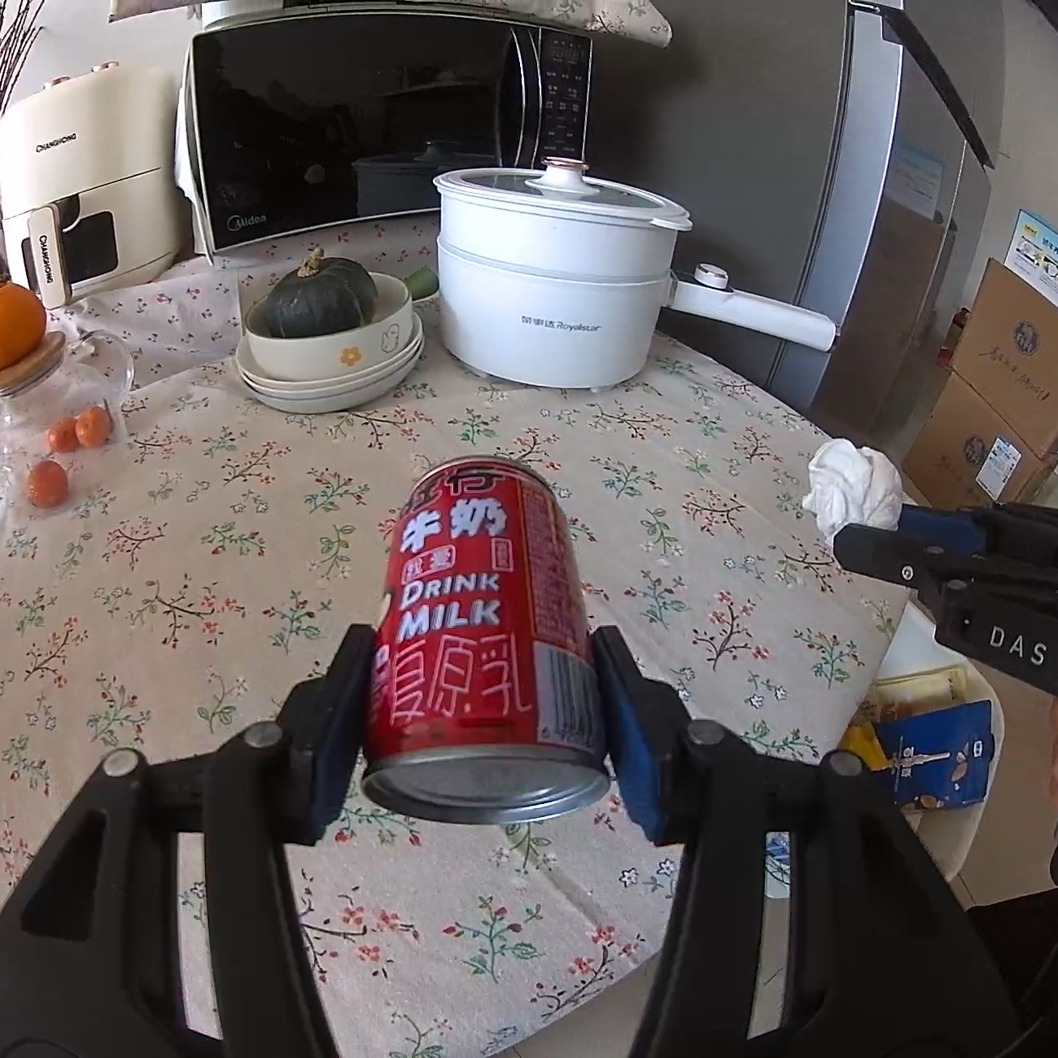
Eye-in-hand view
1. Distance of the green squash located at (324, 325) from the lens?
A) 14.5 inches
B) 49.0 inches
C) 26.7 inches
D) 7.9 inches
A)
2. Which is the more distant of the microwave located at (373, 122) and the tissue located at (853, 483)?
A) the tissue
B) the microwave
B)
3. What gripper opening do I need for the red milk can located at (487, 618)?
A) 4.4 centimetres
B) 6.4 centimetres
A)
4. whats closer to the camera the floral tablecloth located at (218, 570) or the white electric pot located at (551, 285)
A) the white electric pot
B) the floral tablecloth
B)
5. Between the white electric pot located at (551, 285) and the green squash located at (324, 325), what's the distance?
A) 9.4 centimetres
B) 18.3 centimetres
B)
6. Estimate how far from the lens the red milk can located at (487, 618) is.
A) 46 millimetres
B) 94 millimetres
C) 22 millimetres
B)
